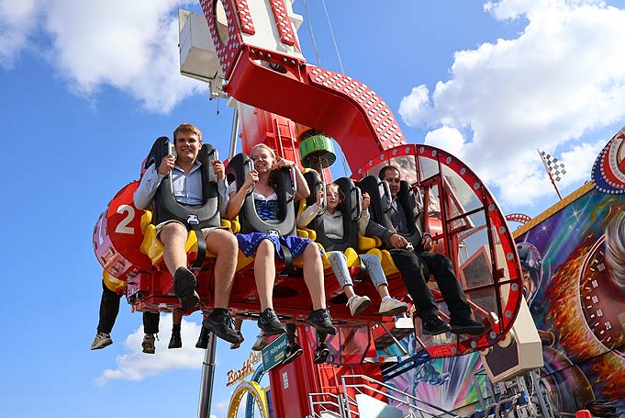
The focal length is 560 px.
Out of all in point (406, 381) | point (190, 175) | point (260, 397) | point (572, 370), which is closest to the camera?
point (190, 175)

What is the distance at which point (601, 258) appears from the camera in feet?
31.3

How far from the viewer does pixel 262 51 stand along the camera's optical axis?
216 inches

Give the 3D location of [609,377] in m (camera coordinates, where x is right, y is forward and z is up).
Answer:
(4.79, 9.15, -2.71)

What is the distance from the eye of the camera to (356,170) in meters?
5.52

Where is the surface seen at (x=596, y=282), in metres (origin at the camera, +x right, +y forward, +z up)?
(4.77, 9.53, -1.23)

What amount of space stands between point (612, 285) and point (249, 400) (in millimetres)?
7825

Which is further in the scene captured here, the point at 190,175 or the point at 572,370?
the point at 572,370

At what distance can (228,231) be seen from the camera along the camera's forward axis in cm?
351

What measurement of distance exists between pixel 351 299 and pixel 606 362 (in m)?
7.47

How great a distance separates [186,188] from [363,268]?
53.4 inches

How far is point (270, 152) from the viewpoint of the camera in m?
4.10

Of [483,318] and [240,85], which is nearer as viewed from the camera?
[483,318]

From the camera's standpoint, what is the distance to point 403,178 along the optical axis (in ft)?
15.5

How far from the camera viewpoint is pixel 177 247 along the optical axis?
3.24 m

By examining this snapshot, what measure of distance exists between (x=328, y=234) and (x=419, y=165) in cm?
103

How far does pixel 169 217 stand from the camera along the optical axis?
350cm

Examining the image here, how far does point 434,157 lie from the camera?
178 inches

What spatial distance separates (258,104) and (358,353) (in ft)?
8.68

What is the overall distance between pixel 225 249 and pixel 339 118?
2906 mm

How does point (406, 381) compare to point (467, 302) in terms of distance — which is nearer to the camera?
point (467, 302)

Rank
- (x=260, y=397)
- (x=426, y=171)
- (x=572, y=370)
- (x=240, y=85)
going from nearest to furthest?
1. (x=426, y=171)
2. (x=240, y=85)
3. (x=572, y=370)
4. (x=260, y=397)

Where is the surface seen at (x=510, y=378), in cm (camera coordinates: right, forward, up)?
(185, 530, -158)
